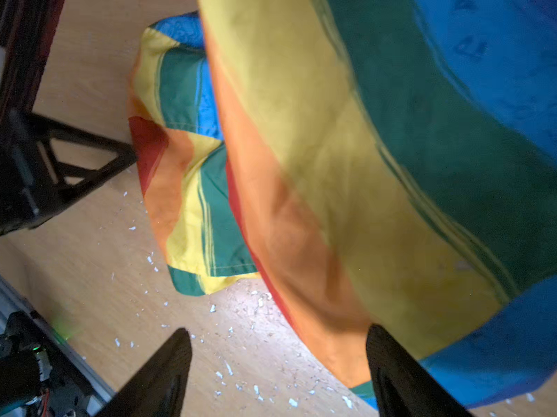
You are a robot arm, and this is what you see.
<question>Tell me which of point column 306, row 384 and point column 1, row 54 sits nearer to the lens. Answer in JSON.</question>
<answer>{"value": "point column 306, row 384"}</answer>
<question>Compute the depth of point column 103, row 302 in camera coordinates. (in inches) Answer in JSON.</question>
<answer>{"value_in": 12.2}</answer>
<question>Which is nearer to us in this shot, point column 171, row 322 or point column 52, row 69? Answer in JSON.</question>
<answer>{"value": "point column 171, row 322"}</answer>
<question>In this picture, how far from the camera is point column 107, row 281? (in inches) Answer in JSON.</question>
<answer>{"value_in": 12.2}</answer>
<question>Say the depth of point column 79, row 278. (in inches) Answer in JSON.</question>
<answer>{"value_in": 13.0}</answer>
<question>How far apart are point column 306, row 384 and point column 107, row 281 in real space, point to point? (in inches) Answer in JSON.</question>
<answer>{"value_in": 11.0}</answer>
<question>Calculate the distance from point column 103, row 302 to point column 79, row 278. (in inches) Answer in JSON.</question>
<answer>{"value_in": 2.3}</answer>
